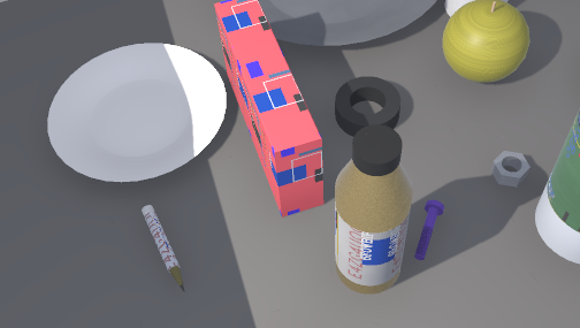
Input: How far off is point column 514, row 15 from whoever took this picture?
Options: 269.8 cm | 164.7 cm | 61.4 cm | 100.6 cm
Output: 61.4 cm
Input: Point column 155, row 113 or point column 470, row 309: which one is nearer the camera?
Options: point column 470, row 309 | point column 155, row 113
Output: point column 470, row 309
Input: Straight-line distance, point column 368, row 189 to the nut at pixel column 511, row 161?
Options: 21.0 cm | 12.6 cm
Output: 21.0 cm
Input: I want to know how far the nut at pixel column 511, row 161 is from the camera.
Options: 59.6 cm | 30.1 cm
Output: 59.6 cm
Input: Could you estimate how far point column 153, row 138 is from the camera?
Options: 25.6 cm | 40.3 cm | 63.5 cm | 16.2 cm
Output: 63.5 cm
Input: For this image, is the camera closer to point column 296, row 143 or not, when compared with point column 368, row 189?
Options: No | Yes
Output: No
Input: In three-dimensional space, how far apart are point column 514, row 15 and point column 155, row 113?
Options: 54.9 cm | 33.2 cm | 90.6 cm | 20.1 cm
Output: 33.2 cm
